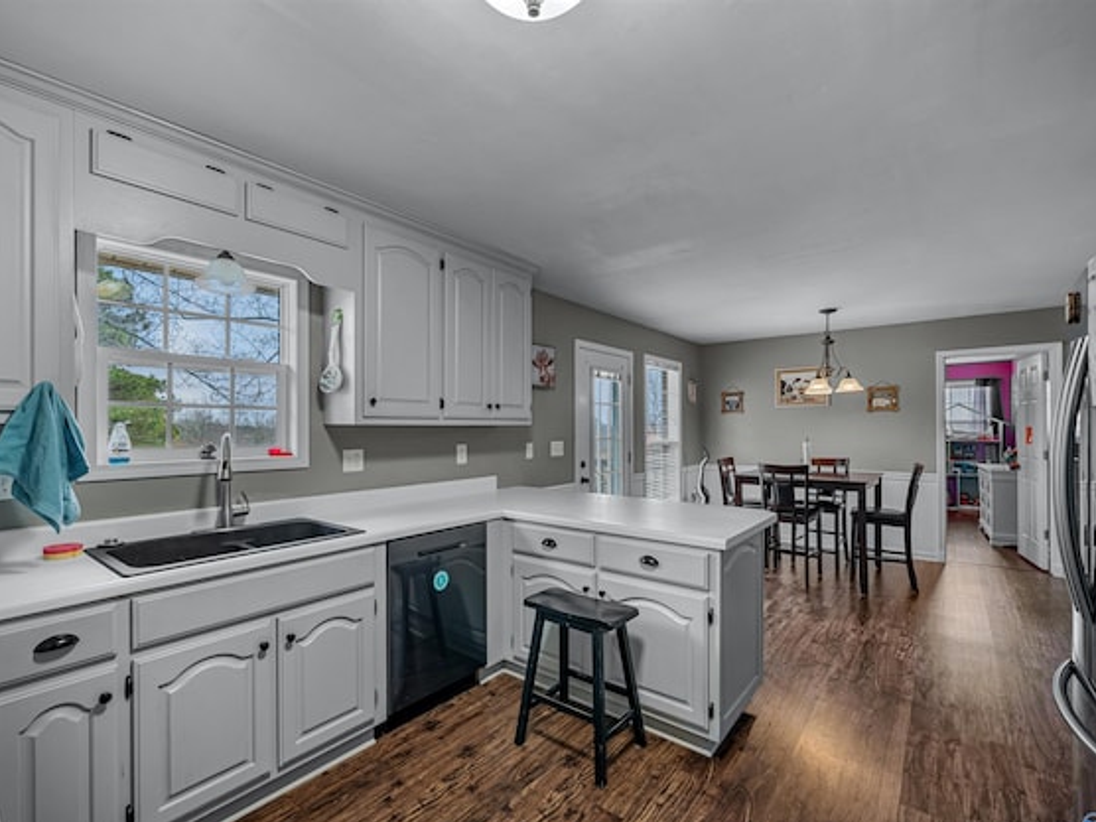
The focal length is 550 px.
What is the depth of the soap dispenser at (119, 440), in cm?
202.5
